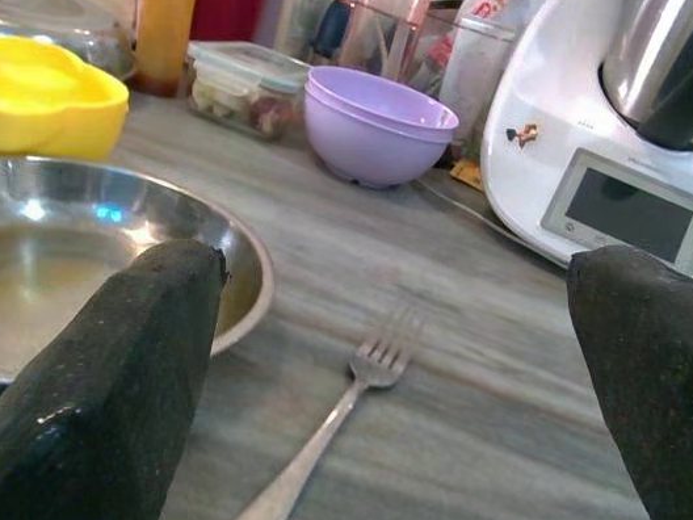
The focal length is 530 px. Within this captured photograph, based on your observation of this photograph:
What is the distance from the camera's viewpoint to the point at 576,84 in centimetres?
48.1

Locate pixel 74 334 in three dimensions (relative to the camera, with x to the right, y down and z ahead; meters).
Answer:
(-0.033, 0.009, 0.065)

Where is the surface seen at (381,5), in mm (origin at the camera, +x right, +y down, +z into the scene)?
(37, -265, 551)

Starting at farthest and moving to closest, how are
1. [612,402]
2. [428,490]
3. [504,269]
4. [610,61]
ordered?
[610,61]
[504,269]
[428,490]
[612,402]

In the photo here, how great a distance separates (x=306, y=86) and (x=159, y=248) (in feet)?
1.371

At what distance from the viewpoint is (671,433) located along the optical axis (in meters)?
0.069

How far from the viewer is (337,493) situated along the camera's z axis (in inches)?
7.35

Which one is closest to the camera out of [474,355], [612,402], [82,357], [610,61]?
[82,357]

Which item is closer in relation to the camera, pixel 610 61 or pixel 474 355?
pixel 474 355

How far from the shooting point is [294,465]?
0.189 metres

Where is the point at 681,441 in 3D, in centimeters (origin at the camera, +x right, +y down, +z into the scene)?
(4.3, 2.3, 6.7)

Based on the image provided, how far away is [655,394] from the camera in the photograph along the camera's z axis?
0.238 ft

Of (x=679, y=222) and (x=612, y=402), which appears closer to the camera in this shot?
(x=612, y=402)

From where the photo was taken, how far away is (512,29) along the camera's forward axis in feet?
2.025

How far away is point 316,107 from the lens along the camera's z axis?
0.455 meters

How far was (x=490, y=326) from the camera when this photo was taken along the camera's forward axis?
33.0 cm

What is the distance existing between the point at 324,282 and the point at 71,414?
0.832ft

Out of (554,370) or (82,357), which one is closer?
(82,357)

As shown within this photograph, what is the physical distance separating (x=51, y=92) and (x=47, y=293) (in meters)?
0.160

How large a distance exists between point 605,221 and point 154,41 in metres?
0.434

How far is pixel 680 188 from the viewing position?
17.40 inches

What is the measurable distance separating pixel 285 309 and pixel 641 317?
208 millimetres

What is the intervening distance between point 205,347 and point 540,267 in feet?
1.330
